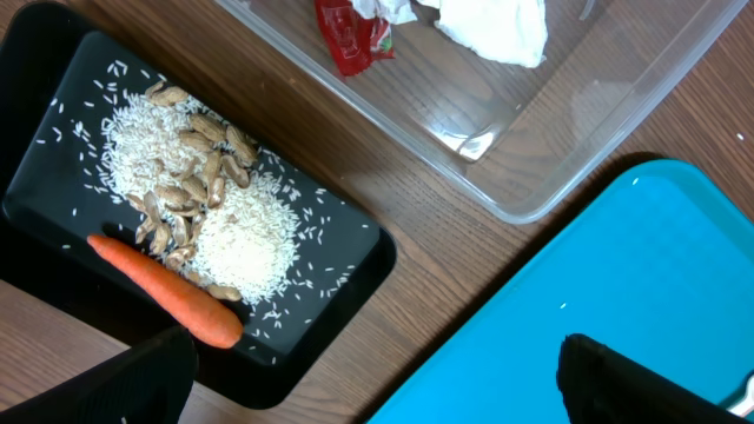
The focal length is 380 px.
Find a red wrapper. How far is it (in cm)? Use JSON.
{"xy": [357, 35], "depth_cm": 22.7}
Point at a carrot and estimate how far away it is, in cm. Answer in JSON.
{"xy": [200, 312], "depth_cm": 29.5}
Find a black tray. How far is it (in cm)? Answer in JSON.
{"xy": [59, 53], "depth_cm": 24.9}
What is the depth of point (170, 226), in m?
0.29
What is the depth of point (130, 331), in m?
0.29
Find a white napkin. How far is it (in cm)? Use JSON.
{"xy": [498, 27], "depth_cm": 24.9}
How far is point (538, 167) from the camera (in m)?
0.29
